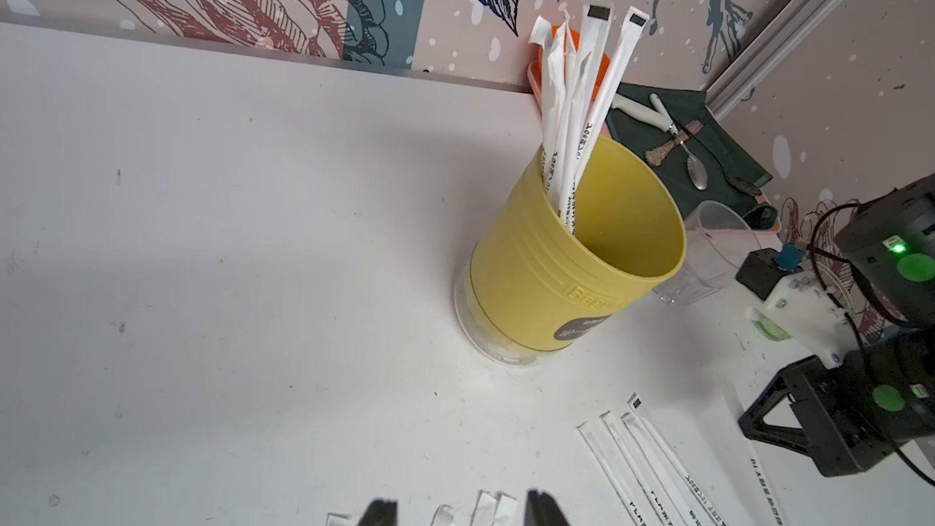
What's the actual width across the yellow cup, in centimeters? 10.0
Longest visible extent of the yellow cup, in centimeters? 18.2
